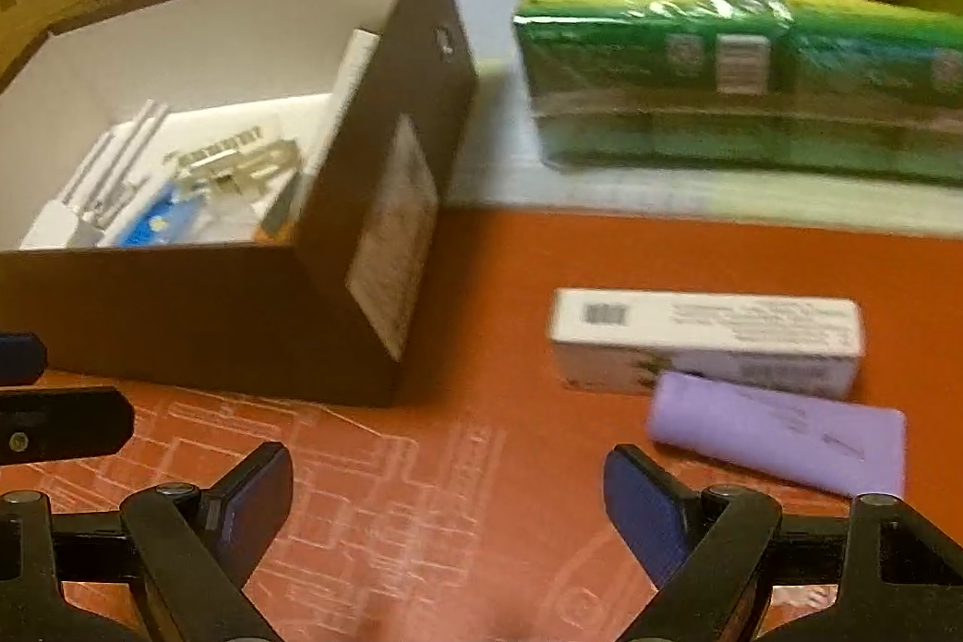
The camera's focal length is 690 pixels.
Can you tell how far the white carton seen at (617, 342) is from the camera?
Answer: 26.7 cm
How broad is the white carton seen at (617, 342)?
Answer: 3.3 cm
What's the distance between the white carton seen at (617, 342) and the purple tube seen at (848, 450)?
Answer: 10.5 cm
